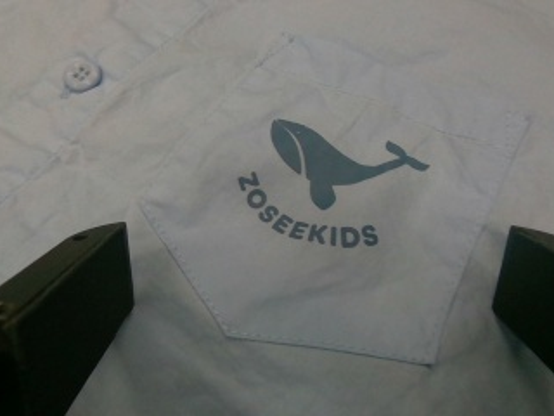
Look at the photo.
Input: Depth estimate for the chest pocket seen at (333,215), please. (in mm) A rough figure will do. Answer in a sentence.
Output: The chest pocket seen at (333,215) has a depth from the camera of 103 mm.
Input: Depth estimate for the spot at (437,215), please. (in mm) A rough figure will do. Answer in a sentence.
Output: The spot at (437,215) has a depth from the camera of 102 mm.
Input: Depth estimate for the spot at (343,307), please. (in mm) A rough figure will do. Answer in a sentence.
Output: The spot at (343,307) has a depth from the camera of 94 mm.
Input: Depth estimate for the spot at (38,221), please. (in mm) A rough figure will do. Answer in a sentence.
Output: The spot at (38,221) has a depth from the camera of 104 mm.
